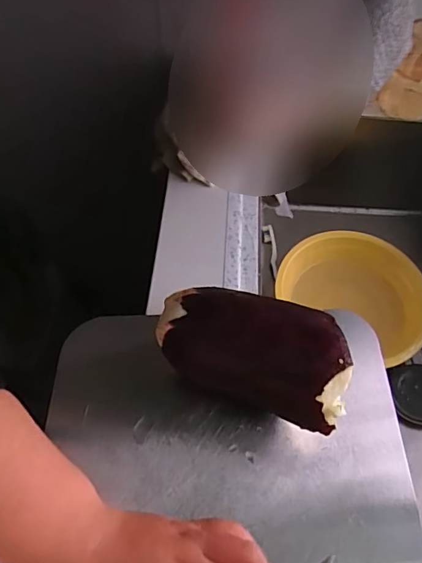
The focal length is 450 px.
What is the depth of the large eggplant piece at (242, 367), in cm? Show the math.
Edge pixels: (158, 318), (349, 382)
True size ≈ 17.1 cm
Size in pixels = √((349 − 158)² + (382 − 318)²) = 201 px
Depth = focal length × true size / size in pixels = 450 × 17.1 / 201 = 38.3 cm
